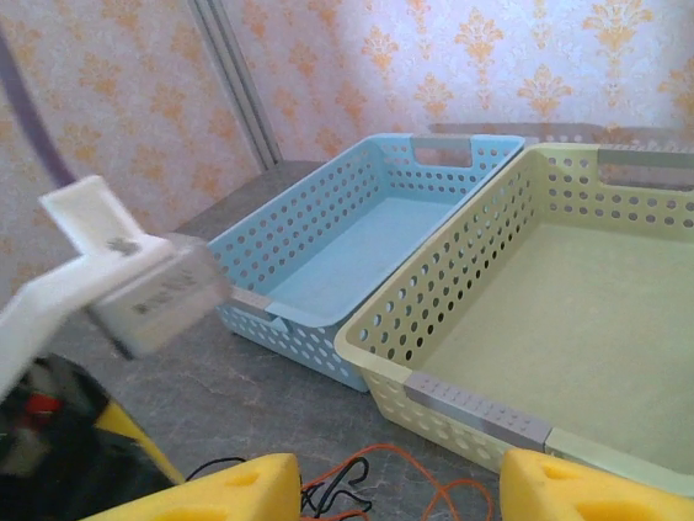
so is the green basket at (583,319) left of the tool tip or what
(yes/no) No
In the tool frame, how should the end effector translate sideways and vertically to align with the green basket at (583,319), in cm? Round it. Right 14 centimeters, down 11 centimeters
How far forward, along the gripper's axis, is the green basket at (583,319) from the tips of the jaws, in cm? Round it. About 25 centimeters
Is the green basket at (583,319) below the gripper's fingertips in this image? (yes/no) No
